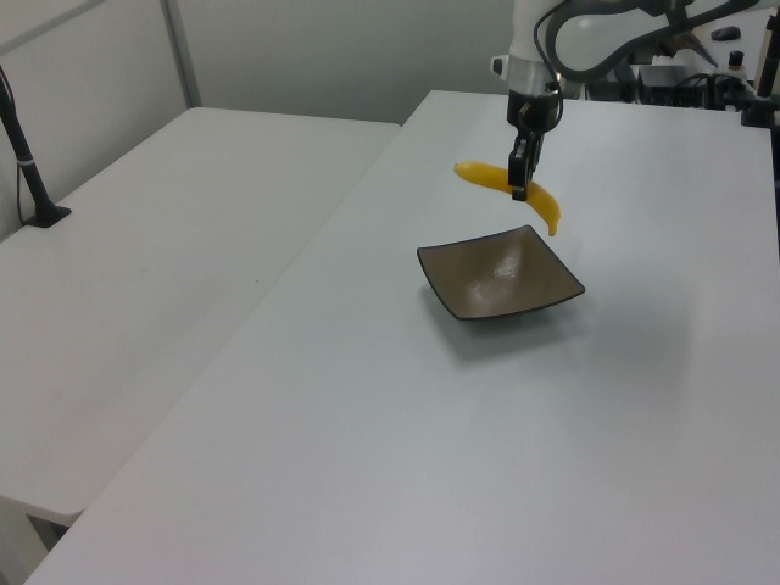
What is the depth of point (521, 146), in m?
1.118
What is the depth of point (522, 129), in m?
1.114
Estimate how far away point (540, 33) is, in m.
1.026
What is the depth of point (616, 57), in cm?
92.3
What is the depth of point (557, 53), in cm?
94.3
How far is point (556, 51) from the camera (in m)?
0.944
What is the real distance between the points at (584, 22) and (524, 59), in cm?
15.4
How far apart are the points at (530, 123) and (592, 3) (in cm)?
22.3
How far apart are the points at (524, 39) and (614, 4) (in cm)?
16.8
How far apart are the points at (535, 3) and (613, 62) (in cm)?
15.5
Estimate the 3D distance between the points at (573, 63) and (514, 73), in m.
0.150
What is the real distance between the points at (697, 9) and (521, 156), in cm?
31.9
